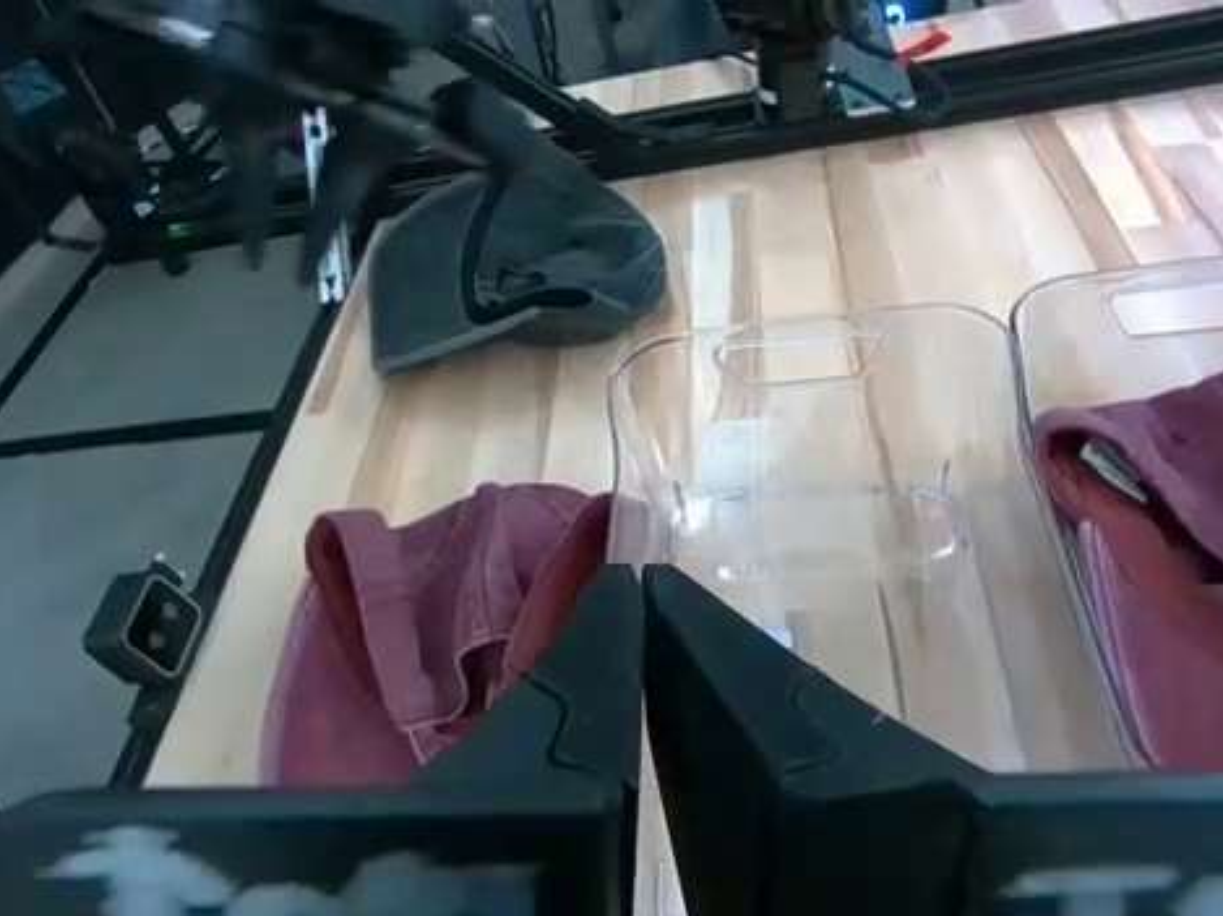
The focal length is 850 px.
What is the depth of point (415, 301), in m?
0.61
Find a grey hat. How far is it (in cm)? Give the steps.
Position in the image: (520, 257)
Opposite edges: (370, 267), (649, 227)
Size in pixels = √((649 - 370)² + (267 - 227)²) = 282 px
True size ≈ 21.3 cm
Depth = focal length × true size / size in pixels = 850 × 21.3 / 282 = 64.2 cm
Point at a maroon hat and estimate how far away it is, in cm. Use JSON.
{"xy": [439, 598], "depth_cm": 41.5}
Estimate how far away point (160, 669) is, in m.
0.44
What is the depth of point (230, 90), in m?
0.32
